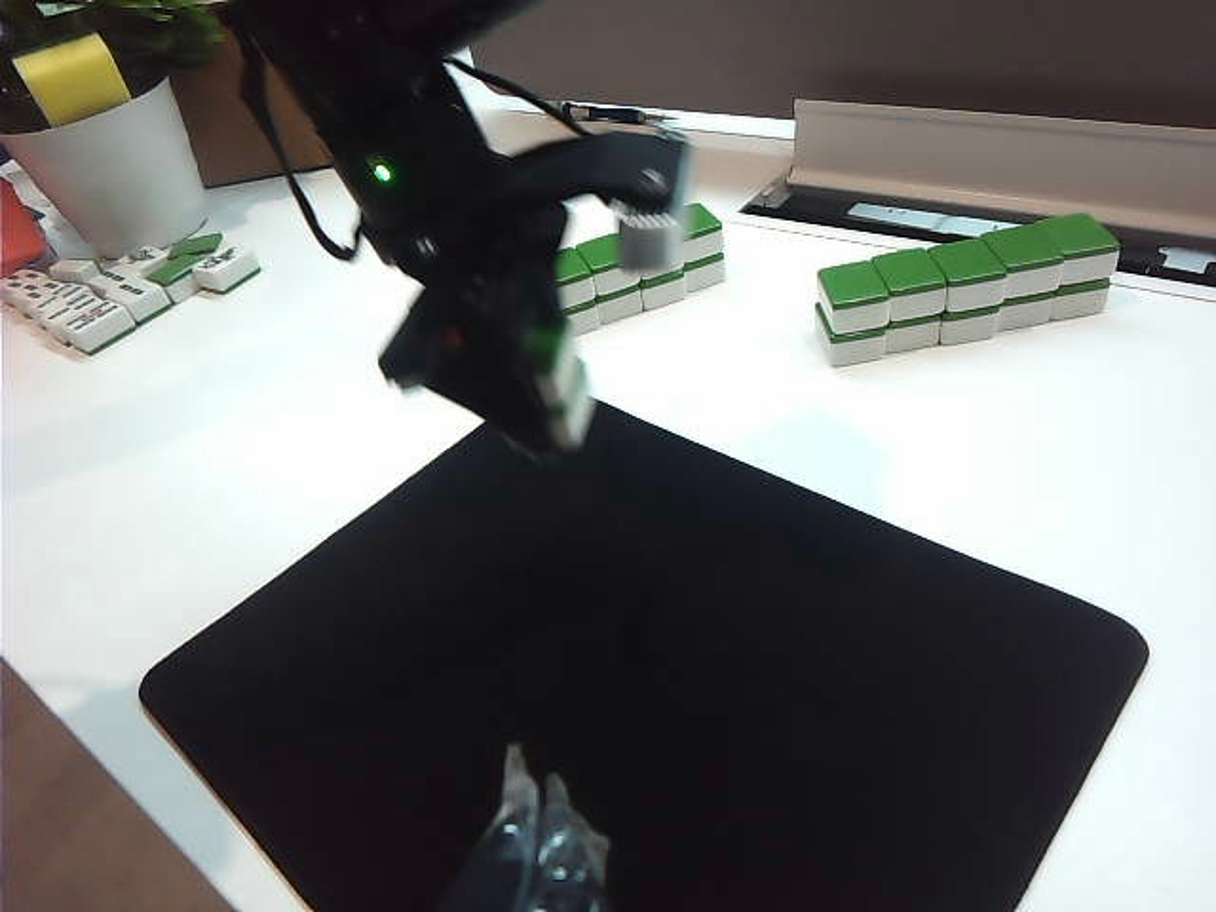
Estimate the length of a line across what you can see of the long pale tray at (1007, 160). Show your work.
Real size ~ 6.6 cm
Edge pixels: (1002, 209), (1009, 115)
Size in pixels = sqrt((1009 - 1002)**2 + (209 - 115)**2) = 94 px
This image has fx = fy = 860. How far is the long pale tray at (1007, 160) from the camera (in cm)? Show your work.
Distance from the camera = focal length * real size / size in pixels = 860 * 6.6 / 94 = 60.4 cm
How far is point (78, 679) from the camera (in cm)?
43.4
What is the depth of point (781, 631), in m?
0.380
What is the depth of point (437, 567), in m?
0.446
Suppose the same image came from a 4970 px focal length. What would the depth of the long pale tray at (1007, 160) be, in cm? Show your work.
Distance from the camera = focal length * real size / size in pixels = 4970 * 6.6 / 94 = 349.0 cm
